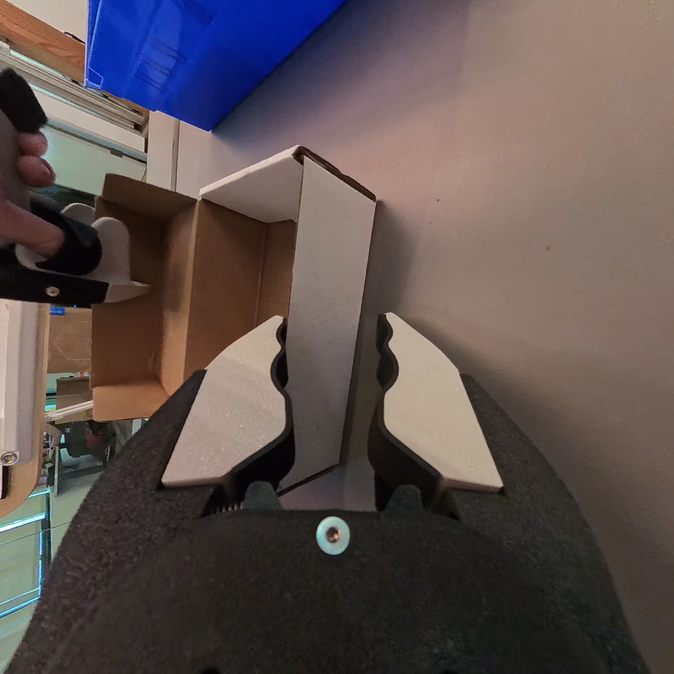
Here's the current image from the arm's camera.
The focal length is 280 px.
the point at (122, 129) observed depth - 3200 millimetres
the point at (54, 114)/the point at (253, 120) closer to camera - the point at (253, 120)
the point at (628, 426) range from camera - 85 millimetres
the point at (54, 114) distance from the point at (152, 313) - 4286 millimetres
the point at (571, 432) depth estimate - 94 millimetres
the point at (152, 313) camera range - 245 millimetres
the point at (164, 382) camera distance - 231 millimetres
